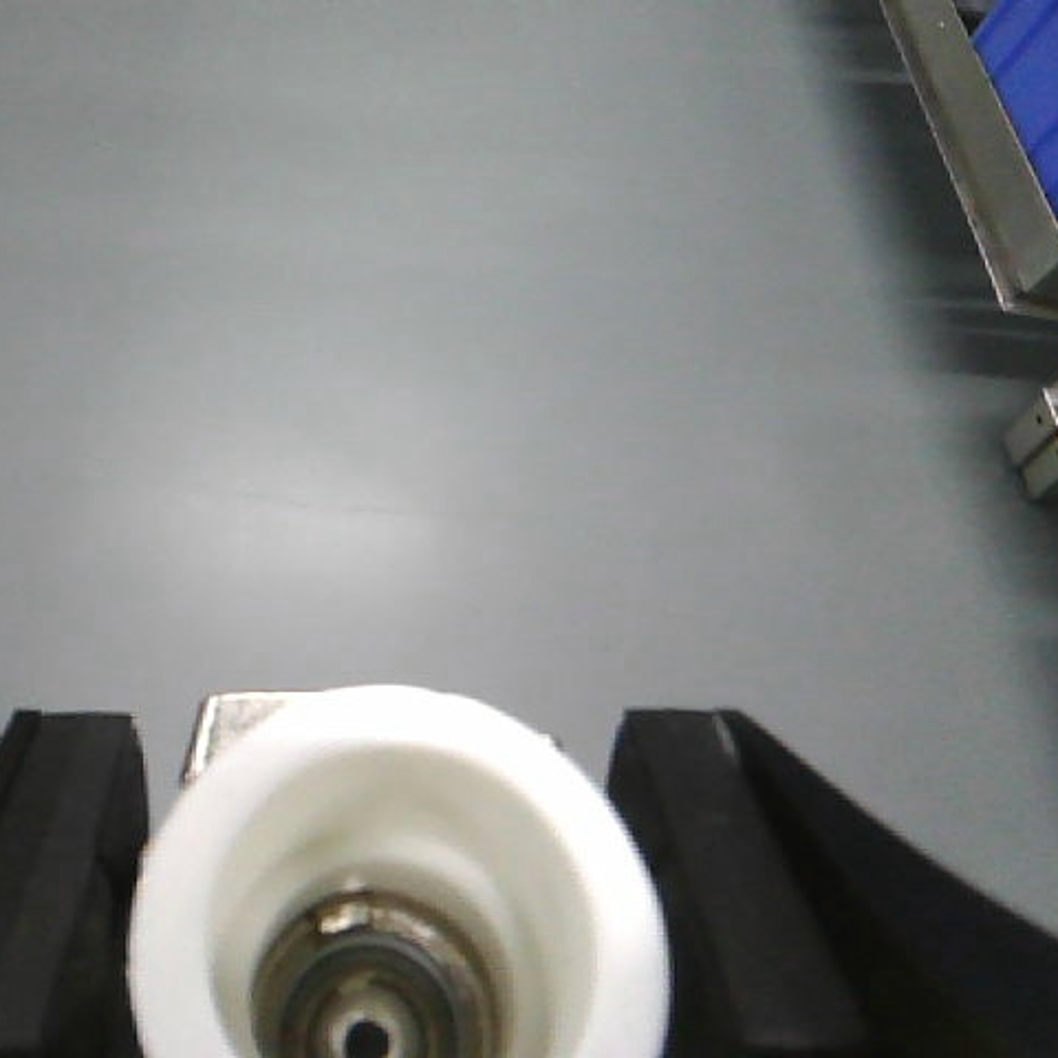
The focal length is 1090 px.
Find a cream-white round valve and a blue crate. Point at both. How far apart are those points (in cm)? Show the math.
Cream-white round valve: at (389, 880), depth ≈ 11.6 cm
Blue crate: at (1030, 38), depth ≈ 143.6 cm
Gap across the image ≈ 106.5 cm
Depth gap = 143.6 − 11.6 = 132.0 cm
Straight-line distance = √(gap across the image² + depth gap²) = √(106.5² + 132.0²) = 169.6 cm
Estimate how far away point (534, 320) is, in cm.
156.7
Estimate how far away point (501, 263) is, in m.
1.628
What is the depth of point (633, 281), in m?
1.620
